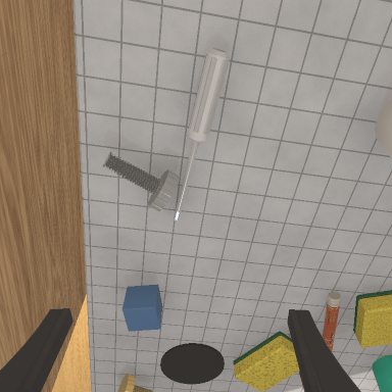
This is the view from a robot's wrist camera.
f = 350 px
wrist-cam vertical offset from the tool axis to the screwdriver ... 24mm up.
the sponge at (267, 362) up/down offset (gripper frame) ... 304mm down.
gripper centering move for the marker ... 164mm to the right, 235mm down.
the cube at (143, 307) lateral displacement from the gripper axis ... 62mm to the left.
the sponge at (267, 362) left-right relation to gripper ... Right.
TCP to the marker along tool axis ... 232mm.
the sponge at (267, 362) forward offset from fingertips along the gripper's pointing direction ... 221mm.
